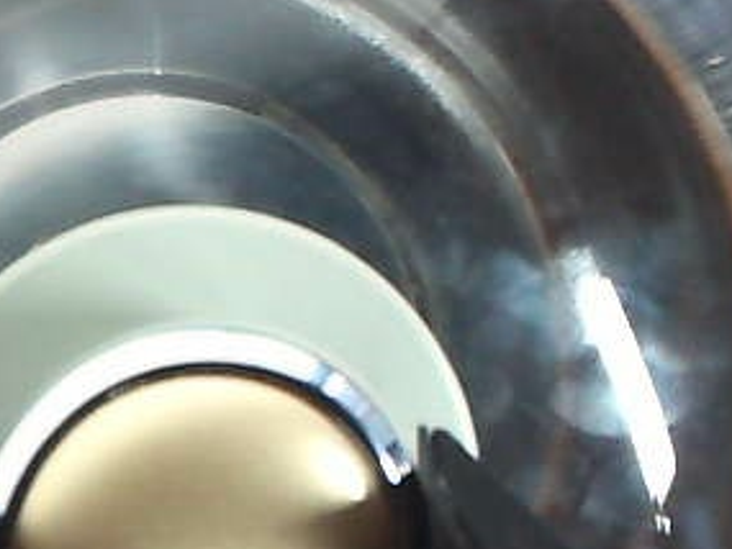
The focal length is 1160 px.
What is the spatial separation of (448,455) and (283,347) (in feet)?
0.07

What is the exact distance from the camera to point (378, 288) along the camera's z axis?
0.486 feet

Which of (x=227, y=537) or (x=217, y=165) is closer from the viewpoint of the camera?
(x=227, y=537)

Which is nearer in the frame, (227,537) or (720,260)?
(227,537)

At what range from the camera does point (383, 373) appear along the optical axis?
5.67 inches

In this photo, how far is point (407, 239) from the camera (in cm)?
26.5

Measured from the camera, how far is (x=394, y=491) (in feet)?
0.38

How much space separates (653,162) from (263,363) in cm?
12.4

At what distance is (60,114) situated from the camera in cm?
24.9

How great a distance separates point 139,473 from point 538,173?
5.83 inches

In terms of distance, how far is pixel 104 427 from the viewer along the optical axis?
111mm

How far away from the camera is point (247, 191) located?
0.26 meters

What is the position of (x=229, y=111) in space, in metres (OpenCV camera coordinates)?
(-0.030, -0.037, 0.259)

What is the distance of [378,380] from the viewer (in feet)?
0.47

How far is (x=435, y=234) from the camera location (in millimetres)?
262

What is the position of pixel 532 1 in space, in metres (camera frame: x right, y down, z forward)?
(0.030, -0.049, 0.213)

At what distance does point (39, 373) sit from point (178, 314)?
0.67 inches

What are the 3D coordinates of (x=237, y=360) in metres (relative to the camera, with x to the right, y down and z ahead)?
(-0.013, 0.008, 0.114)

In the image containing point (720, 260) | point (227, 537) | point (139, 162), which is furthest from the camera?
point (139, 162)

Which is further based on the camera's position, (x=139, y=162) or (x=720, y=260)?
(x=139, y=162)

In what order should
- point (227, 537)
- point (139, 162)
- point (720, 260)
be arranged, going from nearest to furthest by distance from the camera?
point (227, 537), point (720, 260), point (139, 162)

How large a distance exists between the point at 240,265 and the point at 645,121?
0.348 ft

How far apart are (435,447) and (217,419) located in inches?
0.93
